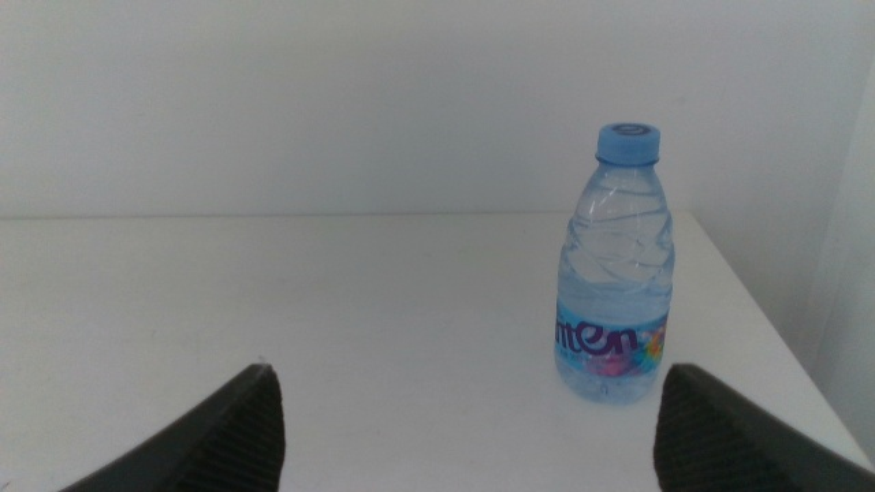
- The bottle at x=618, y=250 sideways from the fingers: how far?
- Right by 3.5 inches
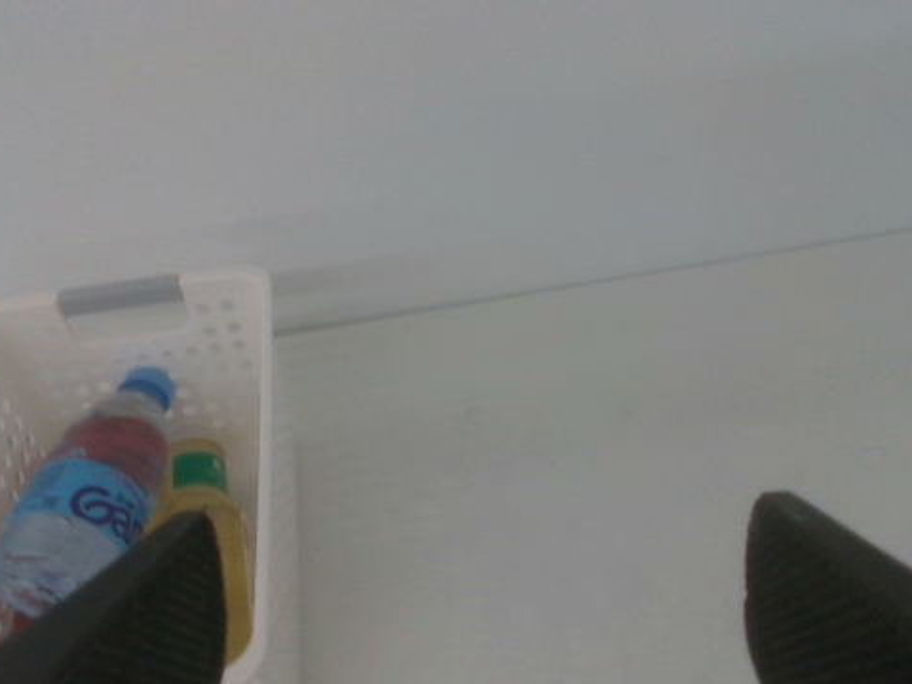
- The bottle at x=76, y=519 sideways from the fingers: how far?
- Left by 7.9 inches
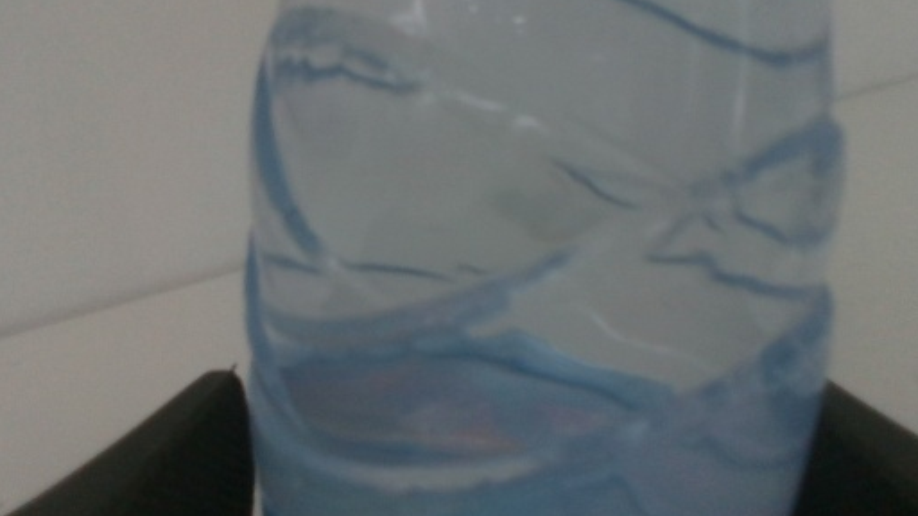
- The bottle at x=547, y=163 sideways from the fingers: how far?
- Right by 1.0 inches
